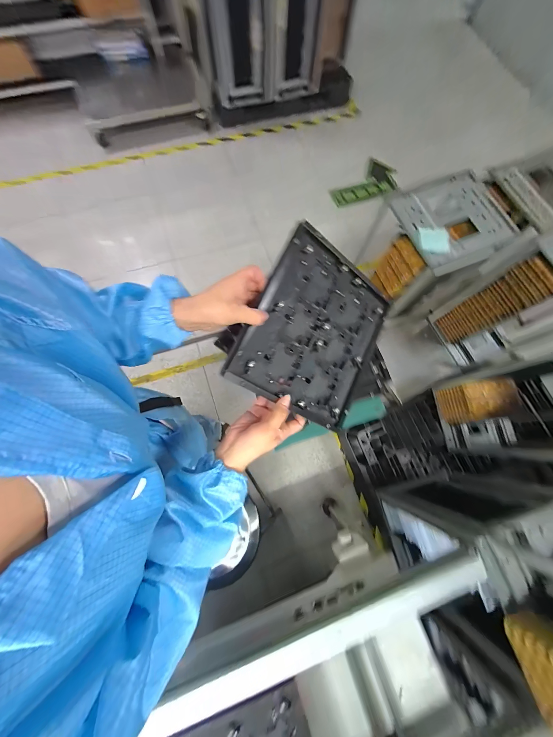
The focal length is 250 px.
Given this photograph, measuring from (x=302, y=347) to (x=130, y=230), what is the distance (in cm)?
205.8

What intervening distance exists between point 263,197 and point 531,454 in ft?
6.765

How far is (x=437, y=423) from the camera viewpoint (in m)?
1.180

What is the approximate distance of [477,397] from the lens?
3.100ft

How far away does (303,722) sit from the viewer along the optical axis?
0.453 m

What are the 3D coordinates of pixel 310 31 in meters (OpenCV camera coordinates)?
(0.183, -1.814, 1.318)

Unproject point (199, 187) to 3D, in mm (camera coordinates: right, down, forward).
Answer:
(-522, -1229, 1662)

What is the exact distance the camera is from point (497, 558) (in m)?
0.552

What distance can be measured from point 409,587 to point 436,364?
0.982 m

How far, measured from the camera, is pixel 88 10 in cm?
142.1

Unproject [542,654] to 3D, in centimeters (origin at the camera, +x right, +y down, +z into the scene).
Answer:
(48.0, 51.7, 44.2)

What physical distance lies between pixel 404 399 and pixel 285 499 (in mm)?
764

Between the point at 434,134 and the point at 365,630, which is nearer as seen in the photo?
the point at 365,630

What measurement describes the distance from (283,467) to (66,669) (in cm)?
114.4

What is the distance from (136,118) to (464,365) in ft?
7.902

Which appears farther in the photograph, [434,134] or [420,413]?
[434,134]

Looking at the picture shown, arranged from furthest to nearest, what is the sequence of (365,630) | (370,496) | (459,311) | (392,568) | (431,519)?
(370,496), (459,311), (431,519), (392,568), (365,630)

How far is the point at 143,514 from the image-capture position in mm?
248

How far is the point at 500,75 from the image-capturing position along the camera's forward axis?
1.395 meters

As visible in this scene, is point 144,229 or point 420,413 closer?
point 420,413

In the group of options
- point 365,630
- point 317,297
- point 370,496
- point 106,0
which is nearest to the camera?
point 317,297

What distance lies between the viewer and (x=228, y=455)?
0.349 metres

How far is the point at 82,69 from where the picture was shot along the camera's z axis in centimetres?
148.1
